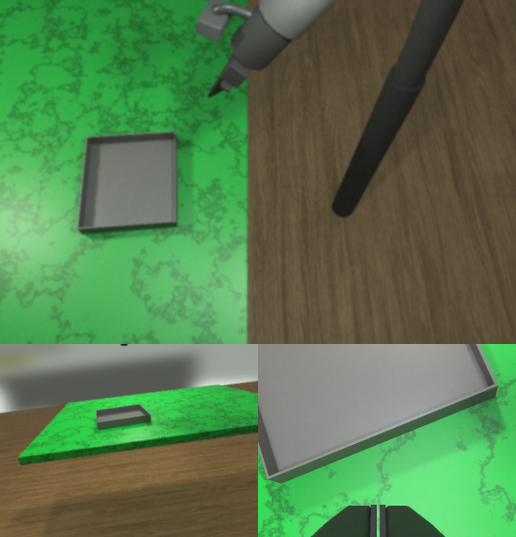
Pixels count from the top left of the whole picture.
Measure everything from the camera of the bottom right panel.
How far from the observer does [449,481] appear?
1.297 ft

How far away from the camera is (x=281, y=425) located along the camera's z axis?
42.9 cm

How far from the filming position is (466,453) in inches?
15.67

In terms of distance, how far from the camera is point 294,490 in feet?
1.368

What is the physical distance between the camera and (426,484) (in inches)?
15.67
